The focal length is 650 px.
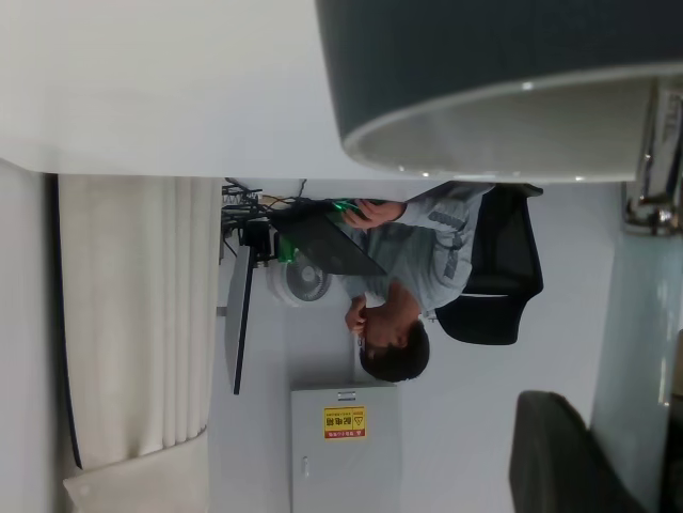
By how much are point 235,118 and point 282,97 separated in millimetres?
65

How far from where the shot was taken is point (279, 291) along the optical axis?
3564 millimetres

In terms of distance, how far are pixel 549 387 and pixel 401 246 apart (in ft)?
6.319

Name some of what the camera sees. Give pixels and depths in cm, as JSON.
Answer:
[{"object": "laptop", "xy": [333, 245], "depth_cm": 200.4}]

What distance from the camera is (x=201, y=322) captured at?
862 mm

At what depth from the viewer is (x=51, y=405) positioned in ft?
2.623

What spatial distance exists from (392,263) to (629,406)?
2130mm

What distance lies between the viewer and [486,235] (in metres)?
2.880

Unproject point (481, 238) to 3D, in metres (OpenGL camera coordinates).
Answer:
(0.646, 0.103, -2.882)

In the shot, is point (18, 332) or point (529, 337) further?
point (529, 337)

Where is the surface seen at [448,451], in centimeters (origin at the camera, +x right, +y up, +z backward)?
(63.4, -106.7, -367.6)

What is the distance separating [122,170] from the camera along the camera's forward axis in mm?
691

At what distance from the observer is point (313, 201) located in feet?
5.965

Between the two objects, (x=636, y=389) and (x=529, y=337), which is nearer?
(x=636, y=389)

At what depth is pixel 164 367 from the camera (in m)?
0.809

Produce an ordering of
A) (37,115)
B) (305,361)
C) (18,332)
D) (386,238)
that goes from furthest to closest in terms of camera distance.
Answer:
(305,361) > (386,238) > (18,332) > (37,115)

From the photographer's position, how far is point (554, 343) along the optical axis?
3669 millimetres

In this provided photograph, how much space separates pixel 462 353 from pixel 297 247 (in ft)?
5.815
